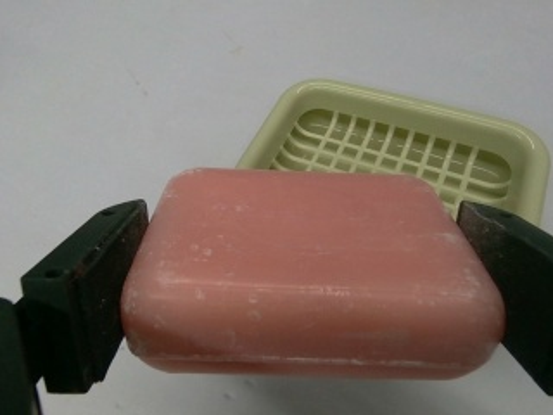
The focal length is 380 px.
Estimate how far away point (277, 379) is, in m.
0.152
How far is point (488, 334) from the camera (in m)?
0.069
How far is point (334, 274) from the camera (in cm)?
7.3
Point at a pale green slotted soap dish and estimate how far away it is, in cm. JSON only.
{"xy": [339, 127], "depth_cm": 20.2}
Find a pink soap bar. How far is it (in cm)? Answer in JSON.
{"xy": [308, 272], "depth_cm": 7.3}
